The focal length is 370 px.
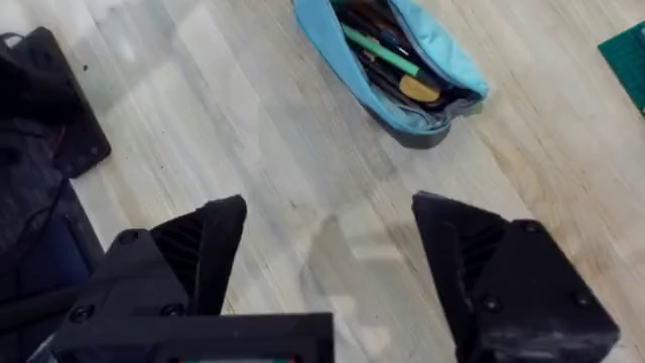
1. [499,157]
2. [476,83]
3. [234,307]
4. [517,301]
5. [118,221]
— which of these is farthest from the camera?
[118,221]

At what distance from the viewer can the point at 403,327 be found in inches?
15.46

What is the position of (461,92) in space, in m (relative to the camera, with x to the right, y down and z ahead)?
(0.131, -0.082, 0.361)

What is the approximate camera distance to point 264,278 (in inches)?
16.65

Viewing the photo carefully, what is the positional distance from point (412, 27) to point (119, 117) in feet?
1.224

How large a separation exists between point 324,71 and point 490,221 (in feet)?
1.055

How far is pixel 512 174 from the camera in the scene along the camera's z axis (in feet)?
1.256

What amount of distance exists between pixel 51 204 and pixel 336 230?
387 millimetres

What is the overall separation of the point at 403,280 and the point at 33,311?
390mm

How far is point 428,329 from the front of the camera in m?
0.388

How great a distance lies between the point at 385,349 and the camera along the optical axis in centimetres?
39.4

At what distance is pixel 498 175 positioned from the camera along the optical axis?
38.5cm

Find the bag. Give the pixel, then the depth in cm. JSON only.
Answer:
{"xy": [442, 61], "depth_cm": 32.3}

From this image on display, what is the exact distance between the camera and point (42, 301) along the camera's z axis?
1.266 ft

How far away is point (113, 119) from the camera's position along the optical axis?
46.9 cm

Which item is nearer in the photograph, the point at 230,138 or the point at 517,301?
the point at 517,301

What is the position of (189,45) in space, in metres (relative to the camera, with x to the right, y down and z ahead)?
(-0.170, -0.162, 0.457)

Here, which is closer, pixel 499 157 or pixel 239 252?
pixel 499 157
